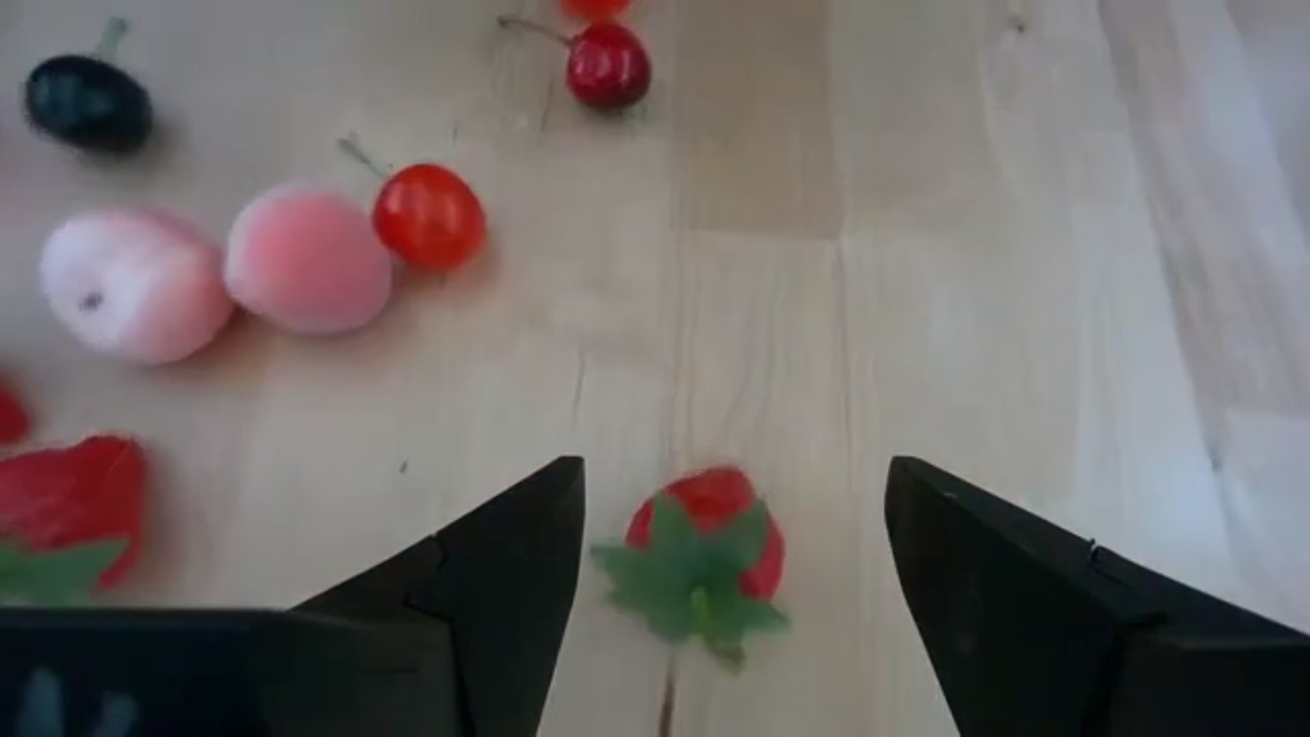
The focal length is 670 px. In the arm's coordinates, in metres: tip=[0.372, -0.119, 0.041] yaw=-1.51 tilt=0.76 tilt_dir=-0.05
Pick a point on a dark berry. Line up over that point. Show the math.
Dark berry: at (86, 101)
Where the gripper would land: (705, 512)
Offset right in the image ≈ -0.144 m
Offset up in the image ≈ 0.097 m
Image right, in the arm's axes = (cos(yaw), sin(yaw)) = (cos(-1.51), sin(-1.51)) = (0.061, -0.998)
Image up, in the arm's axes = (-sin(yaw), cos(yaw)) = (0.998, 0.061)
Move = offset right × image right + offset up × image up = -0.144 × (0.061, -0.998) + 0.097 × (0.998, 0.061) = (0.088, 0.150) m
New position = tip + move = (0.372, -0.119) + (0.088, 0.150) = (0.460, 0.031) m
Distance to move = √(0.088² + 0.150²) = 0.174 m
Lined up before the move (within 0.02 m)? 0.174 ≥ 0.02, so no
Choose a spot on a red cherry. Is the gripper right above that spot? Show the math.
Red cherry: at (428, 215)
Where the gripper would land: (705, 512)
Offset right in the image ≈ -0.061 m
Offset up in the image ≈ 0.069 m
Image right, in the arm's axes = (cos(yaw), sin(yaw)) = (cos(-1.51), sin(-1.51)) = (0.061, -0.998)
Image up, in the arm's axes = (-sin(yaw), cos(yaw)) = (0.998, 0.061)
Move = offset right × image right + offset up × image up = -0.061 × (0.061, -0.998) + 0.069 × (0.998, 0.061) = (0.065, 0.065) m
New position = tip + move = (0.372, -0.119) + (0.065, 0.065) = (0.437, -0.054) m
Distance to move = √(0.065² + 0.065²) = 0.092 m
Lined up (within 0.02 m)? 0.092 ≥ 0.02, so no
